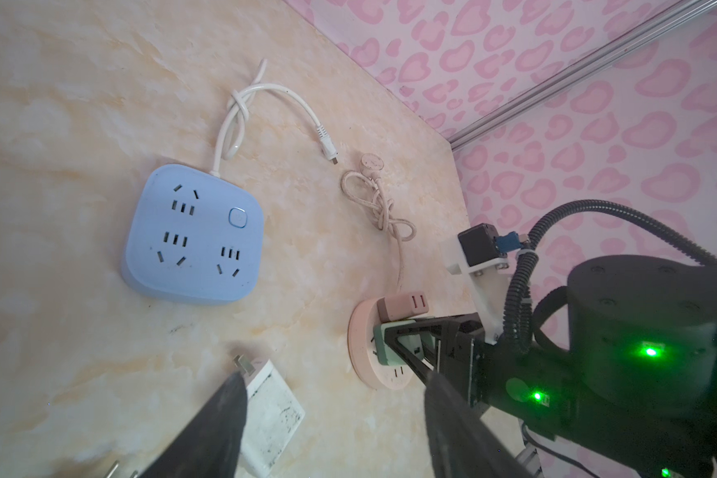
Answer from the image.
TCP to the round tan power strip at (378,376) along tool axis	5.6 inches
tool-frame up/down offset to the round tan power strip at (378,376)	7.3 inches down
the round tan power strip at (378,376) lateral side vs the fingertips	right
